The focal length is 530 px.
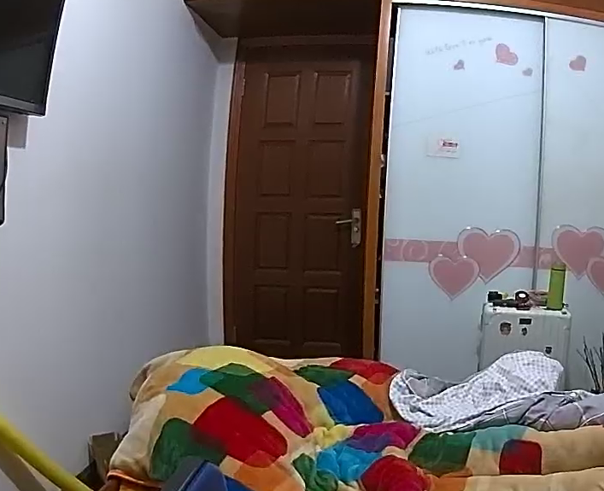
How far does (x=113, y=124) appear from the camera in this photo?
1.968 metres

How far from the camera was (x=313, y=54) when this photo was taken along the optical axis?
9.715 ft

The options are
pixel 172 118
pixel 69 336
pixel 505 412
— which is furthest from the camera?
pixel 172 118

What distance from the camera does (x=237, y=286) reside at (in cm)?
309.5

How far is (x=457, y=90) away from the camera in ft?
7.329

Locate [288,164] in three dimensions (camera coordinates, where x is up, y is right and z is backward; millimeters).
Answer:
(463, -89, -3004)

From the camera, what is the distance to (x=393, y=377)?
4.149 feet

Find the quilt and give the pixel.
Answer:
(412, 447)

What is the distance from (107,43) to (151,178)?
70.0 cm

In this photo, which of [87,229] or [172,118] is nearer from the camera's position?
[87,229]

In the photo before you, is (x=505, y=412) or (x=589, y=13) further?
(x=589, y=13)

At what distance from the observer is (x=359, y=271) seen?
293.6 cm

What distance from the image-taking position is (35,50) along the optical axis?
130.6 centimetres

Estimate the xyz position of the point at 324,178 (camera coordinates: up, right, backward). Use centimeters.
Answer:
(38.0, 11.7, -296.2)

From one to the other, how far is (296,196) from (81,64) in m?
1.577

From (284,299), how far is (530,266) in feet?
4.658

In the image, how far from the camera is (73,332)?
5.670ft

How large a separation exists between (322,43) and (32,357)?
2.298 metres
